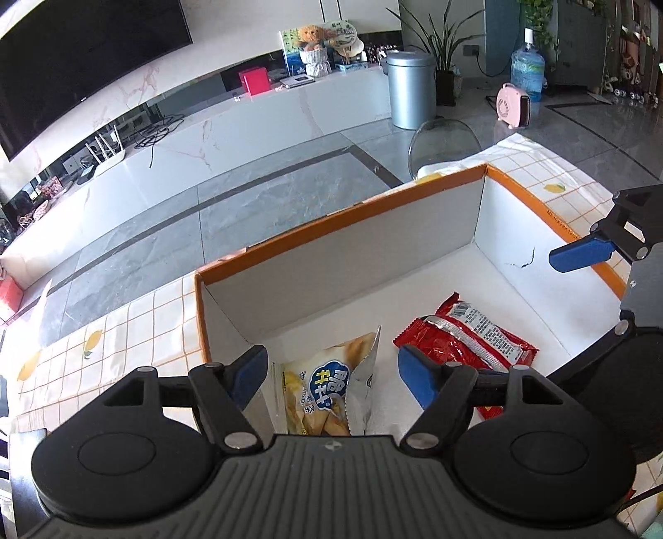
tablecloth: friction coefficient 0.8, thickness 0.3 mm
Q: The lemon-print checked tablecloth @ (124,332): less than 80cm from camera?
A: Yes.
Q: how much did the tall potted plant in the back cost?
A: can't tell from the photo
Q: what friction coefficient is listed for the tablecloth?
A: the tablecloth's friction coefficient is listed as 0.8.
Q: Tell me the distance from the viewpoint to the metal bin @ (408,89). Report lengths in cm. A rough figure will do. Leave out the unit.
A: 126
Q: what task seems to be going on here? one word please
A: packing
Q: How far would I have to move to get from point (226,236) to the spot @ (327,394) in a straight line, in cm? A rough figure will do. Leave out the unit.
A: 101
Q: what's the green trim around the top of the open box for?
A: the trim around the top of the box is actually orange, not green, and it just edges the rim.
